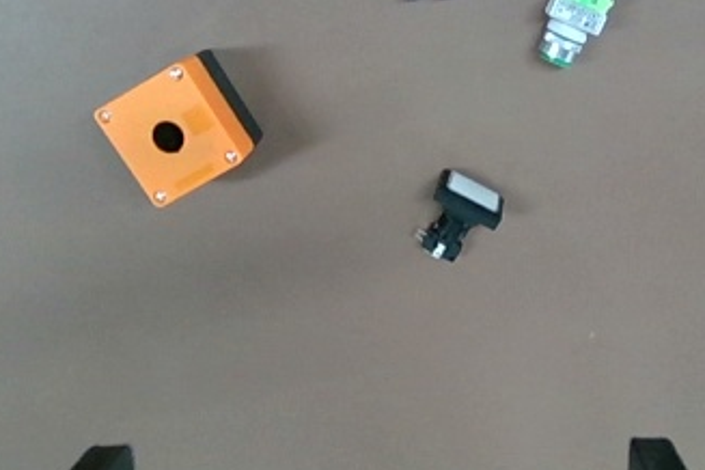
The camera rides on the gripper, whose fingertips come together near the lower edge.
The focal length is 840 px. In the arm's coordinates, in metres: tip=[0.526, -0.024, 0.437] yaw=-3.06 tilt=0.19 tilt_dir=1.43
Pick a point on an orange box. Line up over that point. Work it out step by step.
Orange box: pixel (182, 130)
Going straight down, the gripper lands at: (450, 64)
Gap right in the image ≈ -0.174 m
Gap up in the image ≈ -0.029 m
Image right, in the arm's axes = (cos(yaw), sin(yaw)) = (cos(-3.06), sin(-3.06)) = (-0.997, -0.082)
Image up, in the arm's axes = (-sin(yaw), cos(yaw)) = (0.082, -0.997)
Move = gap right × image right + gap up × image up = -0.174 × (-0.997, -0.082) + (-0.029) × (0.082, -0.997) = (0.171, 0.043) m
New position = tip + move = (0.526, -0.024) + (0.171, 0.043) = (0.697, 0.019) m
Distance to move = √(0.171² + 0.043²) = 0.176 m
Already lined up (within 0.02 m)? 0.176 ≥ 0.02, so no
